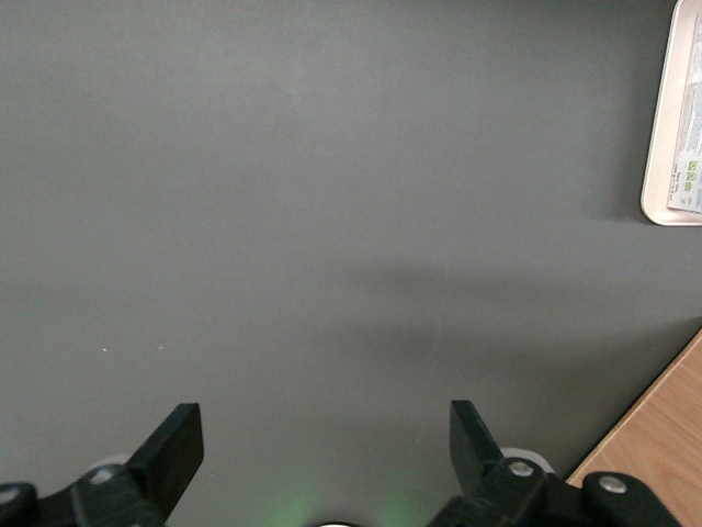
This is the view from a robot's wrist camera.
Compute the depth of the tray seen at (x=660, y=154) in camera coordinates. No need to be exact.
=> 0.50 meters
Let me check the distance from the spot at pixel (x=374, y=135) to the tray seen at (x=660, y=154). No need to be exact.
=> 0.34 meters
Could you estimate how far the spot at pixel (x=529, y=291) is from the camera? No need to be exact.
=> 0.55 meters
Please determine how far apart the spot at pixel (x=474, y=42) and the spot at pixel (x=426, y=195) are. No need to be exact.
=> 0.18 meters
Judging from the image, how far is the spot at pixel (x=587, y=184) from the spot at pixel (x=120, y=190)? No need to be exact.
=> 0.58 meters
